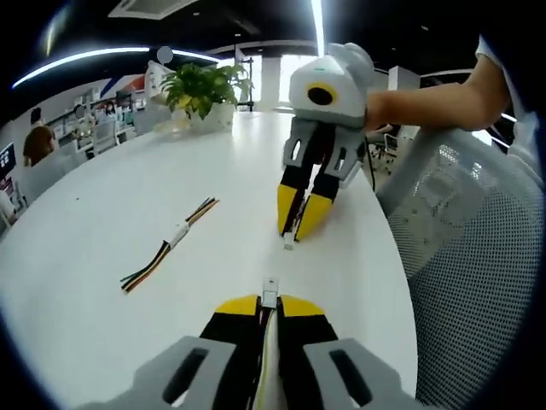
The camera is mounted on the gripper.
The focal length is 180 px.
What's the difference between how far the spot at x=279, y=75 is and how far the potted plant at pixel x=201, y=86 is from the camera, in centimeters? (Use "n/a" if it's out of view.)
364.9 cm.
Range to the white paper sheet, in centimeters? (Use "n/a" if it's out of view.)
n/a
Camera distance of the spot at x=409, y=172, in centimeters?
21.9 cm.
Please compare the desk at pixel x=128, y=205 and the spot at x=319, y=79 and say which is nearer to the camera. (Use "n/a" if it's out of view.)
The spot at x=319, y=79.
